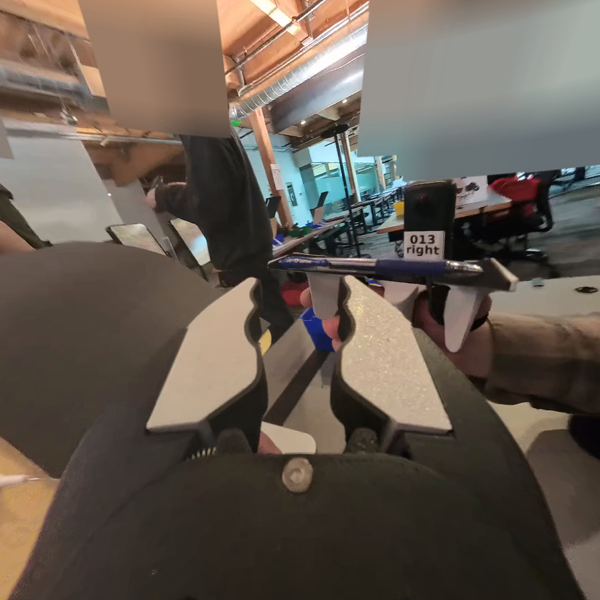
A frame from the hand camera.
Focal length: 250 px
closest to cam between pixel (549,254) and pixel (109,413)? Tell me briefly. Out of pixel (549,254) and pixel (109,413), closest to the camera is pixel (109,413).
Pixel (27,257) vs pixel (65,433), which is nearer the lens? Tell me briefly. For pixel (27,257) versus pixel (65,433), closer to the camera is pixel (65,433).
Distance of pixel (287,56) from the lens, in m? Tell me briefly. The estimated depth of pixel (287,56) from the camera is 3.657 m.
quick q: pixel (243,166) farther from cam than pixel (37,2)? Write 1 for yes and 0 for no. 0
Distance between pixel (287,56) and pixel (37,2) please
In m, please. Tell me briefly. The 3D distance between pixel (287,56) and pixel (37,2) comes to 2.781 m.
